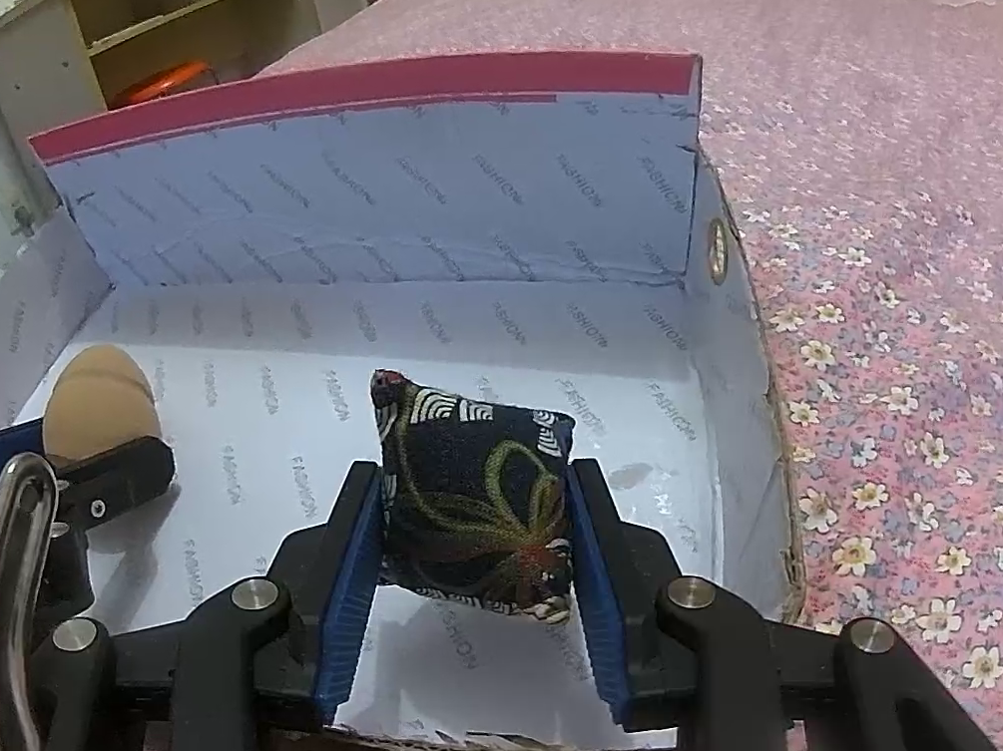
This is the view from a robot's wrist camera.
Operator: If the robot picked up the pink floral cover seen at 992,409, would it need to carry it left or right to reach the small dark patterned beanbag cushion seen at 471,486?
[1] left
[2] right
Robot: 1
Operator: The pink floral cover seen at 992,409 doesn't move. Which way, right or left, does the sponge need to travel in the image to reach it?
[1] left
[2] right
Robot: 2
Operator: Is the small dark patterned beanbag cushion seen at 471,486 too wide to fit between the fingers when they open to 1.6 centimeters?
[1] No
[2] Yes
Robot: 2
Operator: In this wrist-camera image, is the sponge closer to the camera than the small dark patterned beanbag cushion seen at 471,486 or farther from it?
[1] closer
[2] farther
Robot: 2
